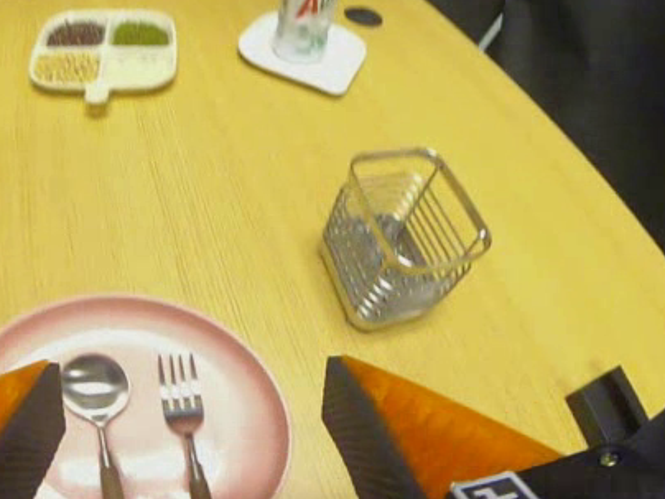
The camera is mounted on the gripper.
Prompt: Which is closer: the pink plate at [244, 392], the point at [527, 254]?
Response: The pink plate at [244, 392]

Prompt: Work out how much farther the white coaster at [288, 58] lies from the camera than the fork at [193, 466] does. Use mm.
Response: ~295 millimeters

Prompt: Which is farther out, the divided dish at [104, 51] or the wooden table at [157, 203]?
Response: The divided dish

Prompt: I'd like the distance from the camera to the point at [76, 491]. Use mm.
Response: ~239 millimeters

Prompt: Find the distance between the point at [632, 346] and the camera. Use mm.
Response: ~410 millimeters

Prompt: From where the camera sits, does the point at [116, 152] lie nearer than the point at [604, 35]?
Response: Yes

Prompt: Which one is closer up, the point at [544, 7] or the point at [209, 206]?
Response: The point at [209, 206]

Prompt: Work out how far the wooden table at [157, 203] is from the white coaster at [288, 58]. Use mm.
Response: ~280 millimeters

